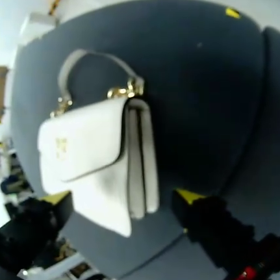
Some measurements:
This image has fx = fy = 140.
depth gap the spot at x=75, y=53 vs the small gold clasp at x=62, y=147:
4.5 centimetres
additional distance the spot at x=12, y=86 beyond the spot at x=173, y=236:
47.3 centimetres
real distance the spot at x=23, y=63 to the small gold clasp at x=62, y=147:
68.0 centimetres
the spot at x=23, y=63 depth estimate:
42.7 centimetres
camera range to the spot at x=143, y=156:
13.6 centimetres
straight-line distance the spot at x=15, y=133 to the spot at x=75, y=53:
72.2 centimetres
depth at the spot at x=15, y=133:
56.7 centimetres
